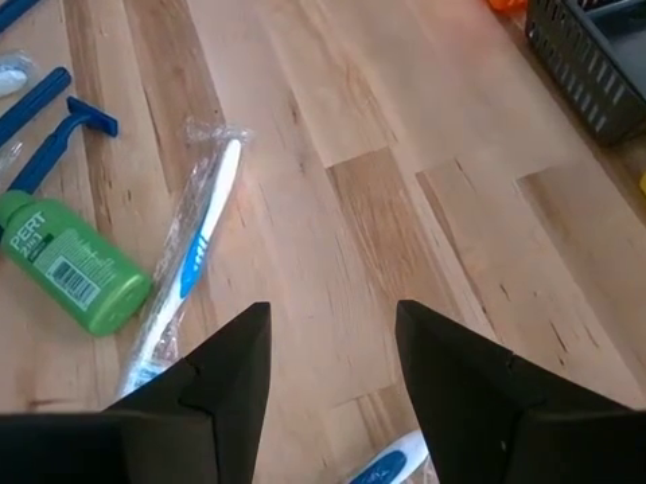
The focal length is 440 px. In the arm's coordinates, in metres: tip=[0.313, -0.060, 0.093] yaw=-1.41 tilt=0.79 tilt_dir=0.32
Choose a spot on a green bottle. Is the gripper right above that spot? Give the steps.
Green bottle: pixel (74, 266)
Spot straight below the gripper: (355, 370)
Offset right in the image ≈ -0.133 m
Offset up in the image ≈ 0.047 m
Image right, in the arm's axes = (cos(yaw), sin(yaw)) = (cos(-1.41), sin(-1.41)) = (0.160, -0.987)
Image up, in the arm's axes = (-sin(yaw), cos(yaw)) = (0.987, 0.160)
Move = offset right × image right + offset up × image up = -0.133 × (0.160, -0.987) + 0.047 × (0.987, 0.160) = (0.025, 0.139) m
Goal = tip + move = (0.313, -0.060) + (0.025, 0.139) = (0.338, 0.079) m
Length of the move = √(0.025² + 0.139²) = 0.141 m
Lined up (within 0.02 m)? 0.141 ≥ 0.02, so no
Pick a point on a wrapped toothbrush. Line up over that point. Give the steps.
Wrapped toothbrush: pixel (183, 249)
Spot straight below the gripper: (355, 370)
Offset right in the image ≈ -0.085 m
Offset up in the image ≈ 0.060 m
Image right, in the arm's axes = (cos(yaw), sin(yaw)) = (cos(-1.41), sin(-1.41)) = (0.160, -0.987)
Image up, in the arm's axes = (-sin(yaw), cos(yaw)) = (0.987, 0.160)
Move = offset right × image right + offset up × image up = -0.085 × (0.160, -0.987) + 0.060 × (0.987, 0.160) = (0.046, 0.093) m
Goal = tip + move = (0.313, -0.060) + (0.046, 0.093) = (0.359, 0.033) m
Length of the move = √(0.046² + 0.093²) = 0.104 m
Lined up before the move (within 0.02 m)? 0.104 ≥ 0.02, so no
